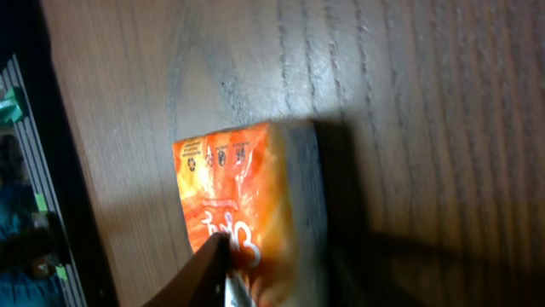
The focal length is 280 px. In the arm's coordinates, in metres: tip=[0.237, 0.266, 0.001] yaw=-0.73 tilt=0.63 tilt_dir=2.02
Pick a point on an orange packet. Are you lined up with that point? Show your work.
Orange packet: at (243, 196)
Where the gripper would land if lowered vertically: (269, 253)
Offset right in the image ≈ 0.003 m
Offset up in the image ≈ 0.027 m
Image right, in the arm's axes = (cos(yaw), sin(yaw)) = (cos(-0.73), sin(-0.73)) = (0.745, -0.667)
Image up, in the arm's axes = (-sin(yaw), cos(yaw)) = (0.667, 0.745)
Move = offset right · image right + offset up · image up = 0.003 · (0.745, -0.667) + 0.027 · (0.667, 0.745) = (0.020, 0.018) m
Target = tip + move = (0.237, 0.266) + (0.020, 0.018) = (0.257, 0.284) m
Distance to move = √(0.020² + 0.018²) = 0.027 m
Lined up (within 0.02 m)? 0.027 ≥ 0.02, so no
